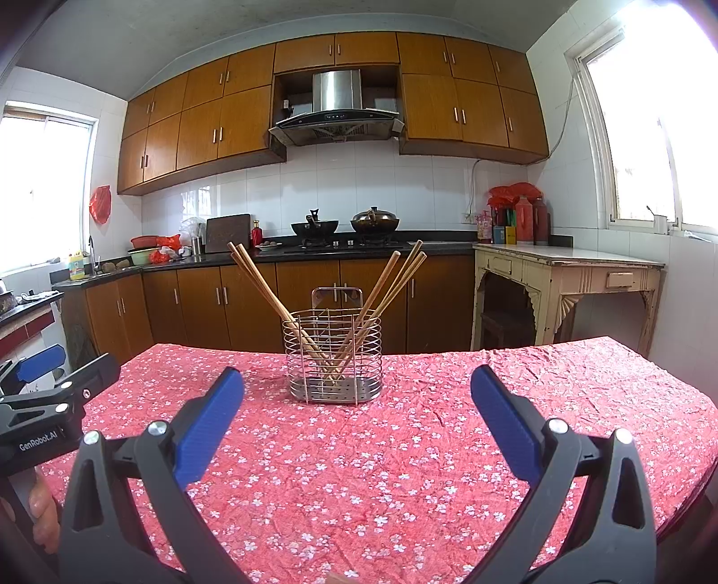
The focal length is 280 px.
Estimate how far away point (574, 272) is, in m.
0.684
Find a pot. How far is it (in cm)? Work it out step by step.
Location: (375, 222)
Edges: (351, 221), (399, 221)
Size in the image = 399 - 351 = 48 px
Physical size: about 29.9 cm
Distance from the camera = focal length * physical size / size in the image = 280 * 29.9 / 48 = 174.4 cm
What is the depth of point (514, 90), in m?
1.368
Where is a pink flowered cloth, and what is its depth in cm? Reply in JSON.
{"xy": [400, 487], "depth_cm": 22.6}
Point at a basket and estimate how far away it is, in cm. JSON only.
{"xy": [350, 356], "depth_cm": 41.6}
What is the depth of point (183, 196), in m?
1.990
